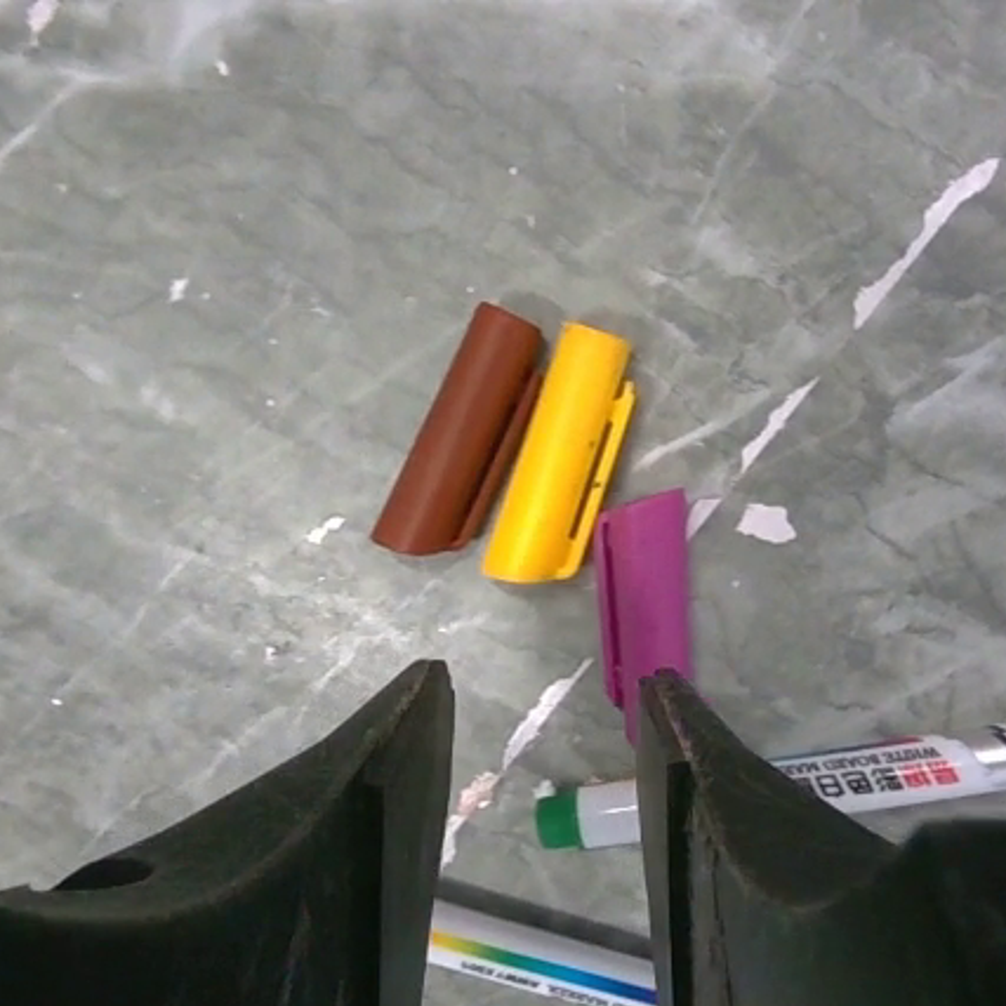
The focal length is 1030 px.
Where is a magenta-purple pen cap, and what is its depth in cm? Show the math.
Pixel: (637, 531)
Opposite edges: (601, 618), (688, 615)
Apparent size = sqrt((688 - 601)**2 + (618 - 615)**2) = 87 px
Real size ~ 1.4 cm
Depth = focal length * real size / apparent size = 1030 * 1.4 / 87 = 16.6 cm
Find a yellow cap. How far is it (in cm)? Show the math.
Pixel: (583, 411)
Opposite edges: (525, 583), (607, 335)
Apparent size = sqrt((607 - 525)**2 + (583 - 335)**2) = 261 px
Real size ~ 4.0 cm
Depth = focal length * real size / apparent size = 1030 * 4.0 / 261 = 15.8 cm
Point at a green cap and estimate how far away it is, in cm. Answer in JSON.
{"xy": [554, 811], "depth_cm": 17.1}
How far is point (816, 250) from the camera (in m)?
0.157
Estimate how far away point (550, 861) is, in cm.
18.1
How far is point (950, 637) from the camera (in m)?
0.165
